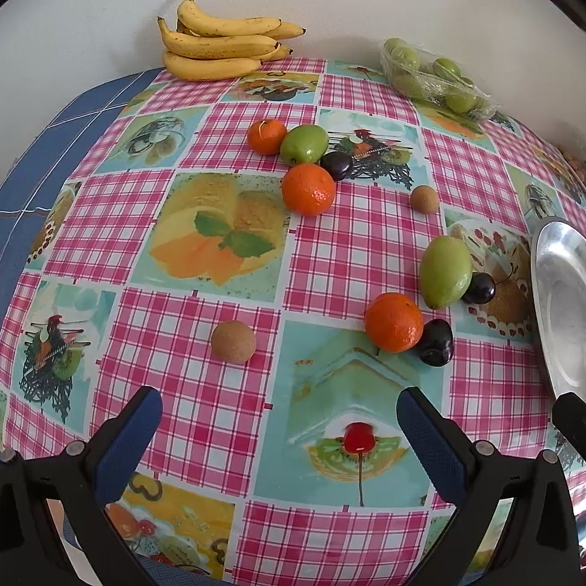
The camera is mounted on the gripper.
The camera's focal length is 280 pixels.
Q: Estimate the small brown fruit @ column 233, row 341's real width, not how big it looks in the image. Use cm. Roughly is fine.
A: About 3cm.
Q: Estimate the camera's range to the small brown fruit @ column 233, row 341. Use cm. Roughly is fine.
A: Looks like 16cm.
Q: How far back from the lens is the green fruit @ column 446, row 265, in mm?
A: It's 153mm away.
